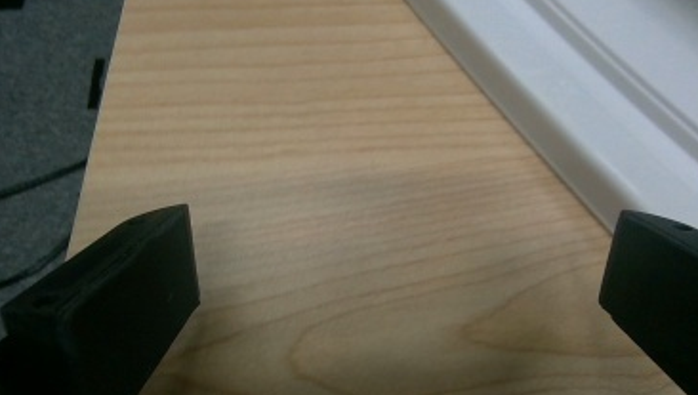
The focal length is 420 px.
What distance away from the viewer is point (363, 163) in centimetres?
12.4

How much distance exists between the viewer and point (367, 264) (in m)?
0.109

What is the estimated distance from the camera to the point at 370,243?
11.2 cm

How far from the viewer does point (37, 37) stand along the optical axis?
3.038 ft

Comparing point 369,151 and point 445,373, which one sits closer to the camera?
point 445,373

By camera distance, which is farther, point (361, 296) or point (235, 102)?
point (235, 102)

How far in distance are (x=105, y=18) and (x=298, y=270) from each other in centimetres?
109.0

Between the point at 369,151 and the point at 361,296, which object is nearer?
the point at 361,296

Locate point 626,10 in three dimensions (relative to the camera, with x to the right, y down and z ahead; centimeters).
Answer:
(10.4, -7.0, 15.2)

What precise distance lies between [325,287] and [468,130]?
0.066 meters

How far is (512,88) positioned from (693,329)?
86 mm

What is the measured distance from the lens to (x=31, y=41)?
92.0 cm

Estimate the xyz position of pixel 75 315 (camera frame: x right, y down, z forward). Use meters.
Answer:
(-0.036, 0.015, 0.054)

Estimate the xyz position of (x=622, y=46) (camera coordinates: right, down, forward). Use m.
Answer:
(0.095, -0.052, 0.141)

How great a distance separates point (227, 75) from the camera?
13.8cm

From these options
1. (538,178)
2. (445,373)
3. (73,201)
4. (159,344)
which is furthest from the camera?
(73,201)

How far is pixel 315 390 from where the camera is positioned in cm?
9.5

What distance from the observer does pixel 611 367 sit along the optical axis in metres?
0.098

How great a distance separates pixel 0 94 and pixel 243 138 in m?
1.000

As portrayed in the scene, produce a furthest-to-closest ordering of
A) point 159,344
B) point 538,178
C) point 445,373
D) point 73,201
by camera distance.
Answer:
point 73,201 > point 538,178 > point 445,373 > point 159,344

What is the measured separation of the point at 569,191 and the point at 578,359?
0.158 feet

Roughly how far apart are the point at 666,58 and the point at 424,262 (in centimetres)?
11.3

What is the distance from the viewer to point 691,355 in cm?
6.6
